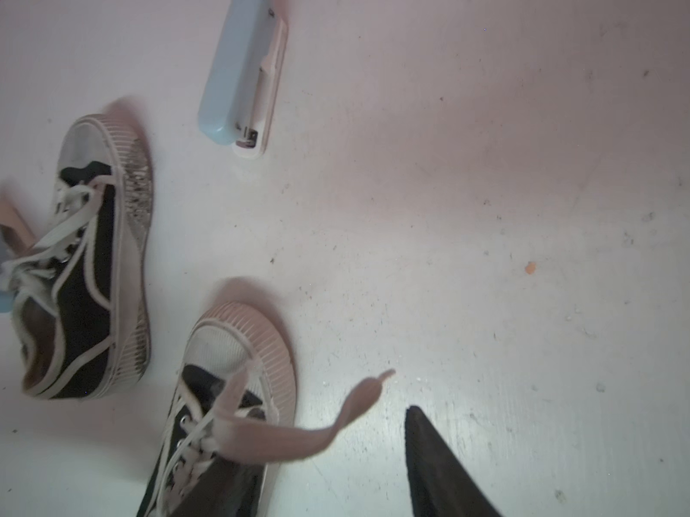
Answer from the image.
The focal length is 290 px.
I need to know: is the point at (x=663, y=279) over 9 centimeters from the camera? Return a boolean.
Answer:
True
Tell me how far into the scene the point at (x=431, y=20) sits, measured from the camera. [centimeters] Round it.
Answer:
Estimated at 20 centimeters.
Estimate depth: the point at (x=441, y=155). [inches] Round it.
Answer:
8 inches from the camera.
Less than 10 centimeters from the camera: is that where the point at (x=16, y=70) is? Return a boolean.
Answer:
False
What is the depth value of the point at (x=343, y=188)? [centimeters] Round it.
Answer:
22 centimeters.
